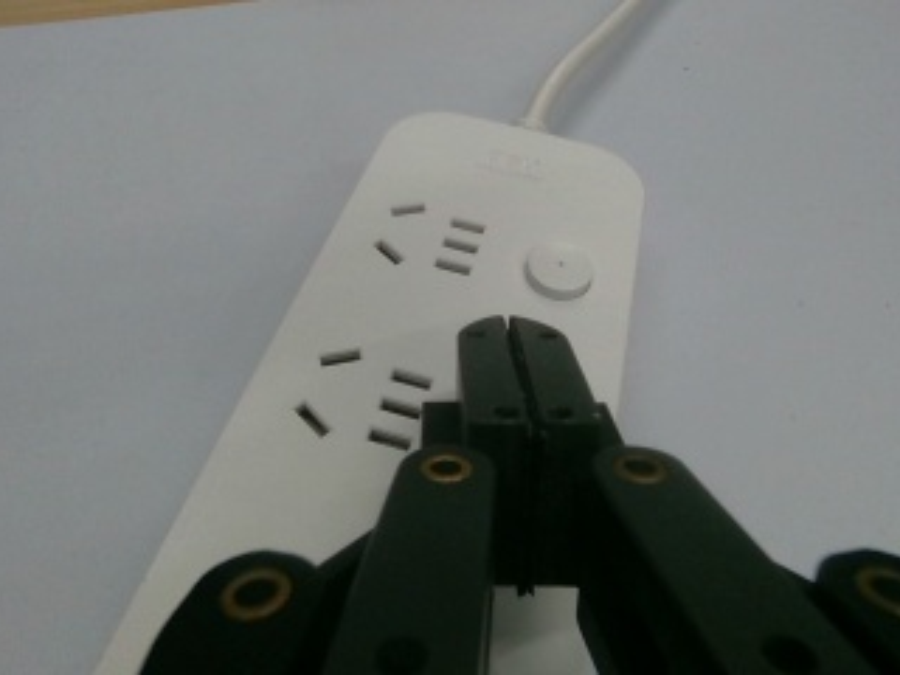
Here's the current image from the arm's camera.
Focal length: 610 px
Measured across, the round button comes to 0.014 metres.
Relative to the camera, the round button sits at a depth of 0.133 metres.
